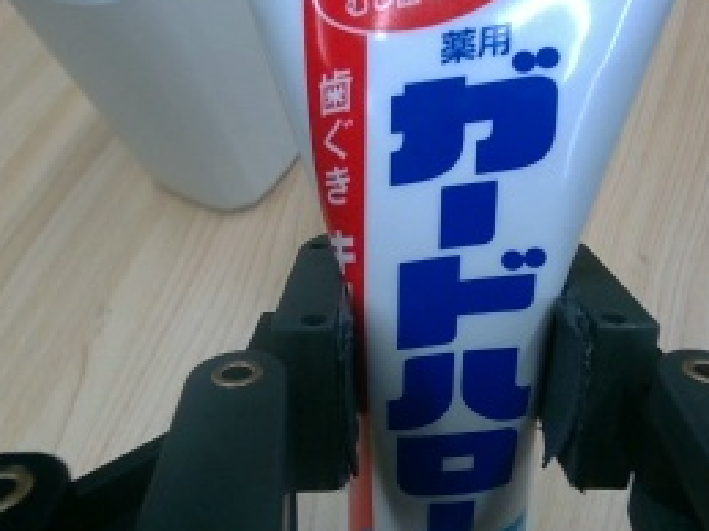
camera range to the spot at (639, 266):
22.0 cm.
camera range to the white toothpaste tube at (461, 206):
8.0 cm.
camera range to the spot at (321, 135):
8.1 cm.
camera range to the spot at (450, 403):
9.2 cm.
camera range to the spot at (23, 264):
27.6 cm.
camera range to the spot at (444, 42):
7.3 cm.
